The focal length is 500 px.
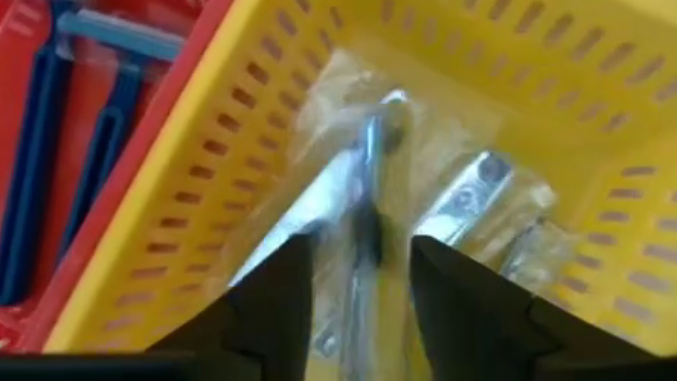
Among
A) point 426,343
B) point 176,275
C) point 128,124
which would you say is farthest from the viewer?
point 128,124

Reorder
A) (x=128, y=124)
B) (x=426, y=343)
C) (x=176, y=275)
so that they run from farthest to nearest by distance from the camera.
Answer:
(x=128, y=124)
(x=176, y=275)
(x=426, y=343)

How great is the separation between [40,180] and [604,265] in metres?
0.170

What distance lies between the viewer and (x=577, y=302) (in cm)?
13.1

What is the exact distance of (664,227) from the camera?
4.53 inches

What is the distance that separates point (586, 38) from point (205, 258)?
0.378ft

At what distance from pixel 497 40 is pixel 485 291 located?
0.079m

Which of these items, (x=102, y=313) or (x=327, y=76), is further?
(x=327, y=76)

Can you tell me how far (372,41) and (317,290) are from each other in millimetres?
78

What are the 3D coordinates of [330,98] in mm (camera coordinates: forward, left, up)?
(153, 3, 29)

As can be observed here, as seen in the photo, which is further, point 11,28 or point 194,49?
point 11,28

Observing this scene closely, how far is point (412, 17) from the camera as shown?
139 millimetres

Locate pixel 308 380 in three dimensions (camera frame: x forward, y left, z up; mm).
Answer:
(152, 9, -58)

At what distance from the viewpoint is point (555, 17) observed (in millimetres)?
111

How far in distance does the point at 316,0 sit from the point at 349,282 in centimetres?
8.0

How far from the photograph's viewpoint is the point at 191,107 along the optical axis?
10.3 centimetres

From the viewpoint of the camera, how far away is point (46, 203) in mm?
162

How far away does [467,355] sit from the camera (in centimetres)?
7.7

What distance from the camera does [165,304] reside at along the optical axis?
0.453 feet

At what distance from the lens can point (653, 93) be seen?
11.7 centimetres

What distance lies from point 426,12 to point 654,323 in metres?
0.091

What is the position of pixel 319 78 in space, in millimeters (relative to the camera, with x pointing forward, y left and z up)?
(151, 6, 35)
